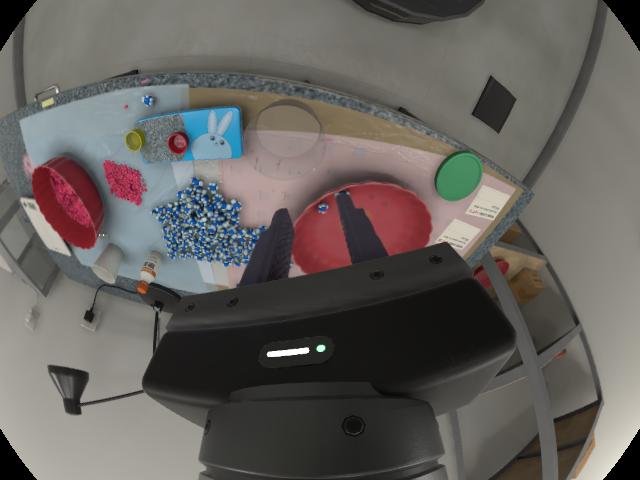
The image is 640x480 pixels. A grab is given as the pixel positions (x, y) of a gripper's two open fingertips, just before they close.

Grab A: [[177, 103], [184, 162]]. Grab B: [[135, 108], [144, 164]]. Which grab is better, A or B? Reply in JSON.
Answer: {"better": "A", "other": "slips"}

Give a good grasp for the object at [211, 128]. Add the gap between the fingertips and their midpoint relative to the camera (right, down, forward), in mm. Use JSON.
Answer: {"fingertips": [[178, 102], [188, 163]], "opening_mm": 90, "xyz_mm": [-180, -139, 233]}

